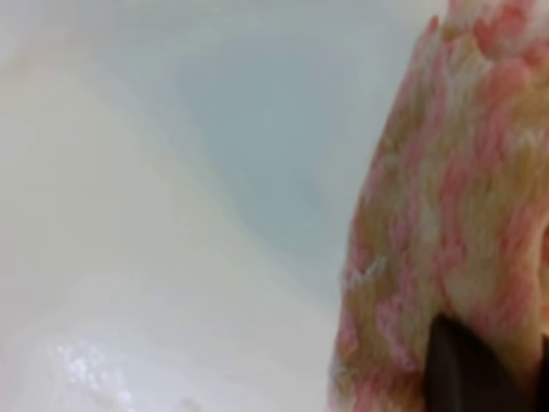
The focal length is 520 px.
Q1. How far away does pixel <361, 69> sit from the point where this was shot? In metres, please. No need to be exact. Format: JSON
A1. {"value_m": 0.15}

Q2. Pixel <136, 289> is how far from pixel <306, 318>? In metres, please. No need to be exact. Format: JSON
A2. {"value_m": 0.06}

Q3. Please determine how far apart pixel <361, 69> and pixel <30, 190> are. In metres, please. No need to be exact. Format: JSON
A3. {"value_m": 0.12}

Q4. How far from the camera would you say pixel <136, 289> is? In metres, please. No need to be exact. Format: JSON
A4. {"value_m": 0.18}

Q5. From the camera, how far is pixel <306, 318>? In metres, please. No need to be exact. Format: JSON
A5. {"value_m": 0.16}

